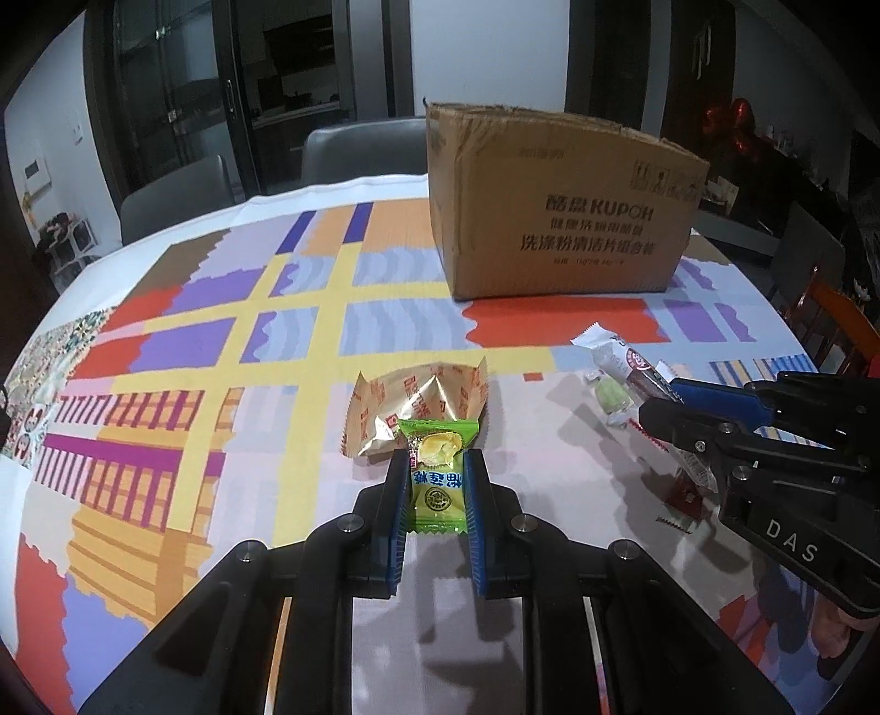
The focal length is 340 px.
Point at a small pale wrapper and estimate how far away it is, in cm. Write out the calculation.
Pixel: (435, 390)
Endpoints: (346, 417), (487, 396)
Size in pixels = sqrt((487 - 346)^2 + (417 - 396)^2) = 143 px
Physical size ≈ 8.0 cm
Distance = focal length * physical size / size in pixels = 340 * 8.0 / 143 = 19.0 cm
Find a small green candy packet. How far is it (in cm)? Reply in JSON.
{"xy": [438, 443], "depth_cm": 12.1}
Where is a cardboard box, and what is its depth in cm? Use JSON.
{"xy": [542, 202], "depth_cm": 21.3}
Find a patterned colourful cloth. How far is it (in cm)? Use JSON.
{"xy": [193, 430], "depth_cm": 20.2}
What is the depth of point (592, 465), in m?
0.183
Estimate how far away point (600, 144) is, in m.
0.176
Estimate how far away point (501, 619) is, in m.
0.131
